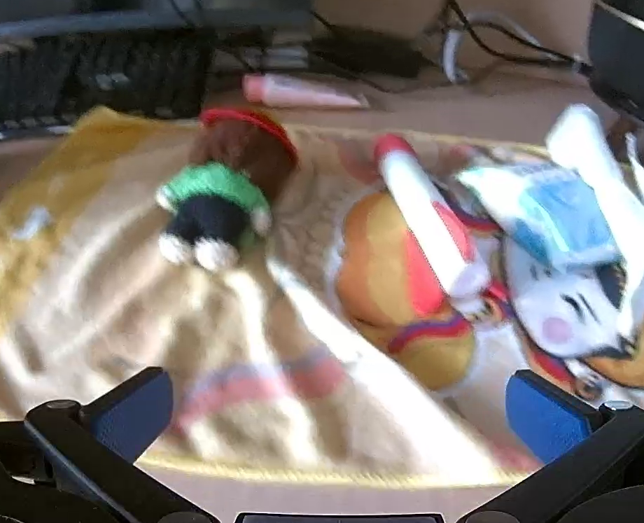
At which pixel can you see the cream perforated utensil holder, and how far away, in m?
I can't tell, because I don't see any cream perforated utensil holder.
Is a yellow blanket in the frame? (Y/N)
Y
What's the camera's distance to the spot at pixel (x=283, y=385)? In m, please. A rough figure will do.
about 0.27 m
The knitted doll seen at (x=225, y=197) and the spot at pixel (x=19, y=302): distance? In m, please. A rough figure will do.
about 0.15 m
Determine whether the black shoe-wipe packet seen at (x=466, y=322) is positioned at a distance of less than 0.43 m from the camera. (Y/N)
This image doesn't seem to have a black shoe-wipe packet in it.
